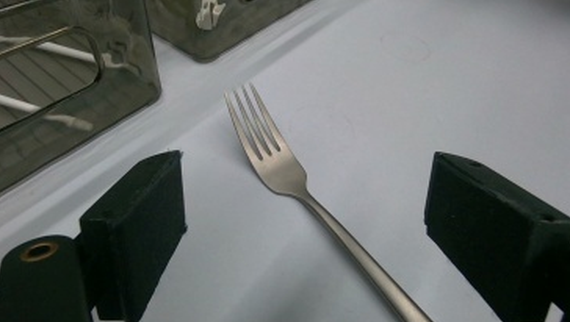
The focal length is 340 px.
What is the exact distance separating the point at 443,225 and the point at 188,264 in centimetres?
10.3

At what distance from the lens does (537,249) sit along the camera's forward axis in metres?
0.067

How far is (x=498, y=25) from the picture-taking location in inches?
11.99

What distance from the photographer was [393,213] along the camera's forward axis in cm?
17.4

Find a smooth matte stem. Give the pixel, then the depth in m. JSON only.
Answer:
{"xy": [359, 255], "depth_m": 0.152}

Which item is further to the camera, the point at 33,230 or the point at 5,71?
the point at 5,71

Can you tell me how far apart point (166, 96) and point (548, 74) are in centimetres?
28.6

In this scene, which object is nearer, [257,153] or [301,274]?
[301,274]

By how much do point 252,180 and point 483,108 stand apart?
16.8 cm

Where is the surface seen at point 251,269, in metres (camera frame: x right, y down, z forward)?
(-0.015, 0.047, 0.148)

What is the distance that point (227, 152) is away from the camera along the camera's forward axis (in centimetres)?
18.6

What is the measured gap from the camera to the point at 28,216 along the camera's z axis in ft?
0.493

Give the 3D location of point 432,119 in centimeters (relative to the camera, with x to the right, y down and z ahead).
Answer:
(9.5, -2.7, 22.0)

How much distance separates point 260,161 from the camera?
18.1 cm

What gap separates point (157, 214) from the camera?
0.258 feet

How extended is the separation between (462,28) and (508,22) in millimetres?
53

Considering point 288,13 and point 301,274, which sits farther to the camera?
point 288,13

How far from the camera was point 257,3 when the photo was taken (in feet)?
0.770
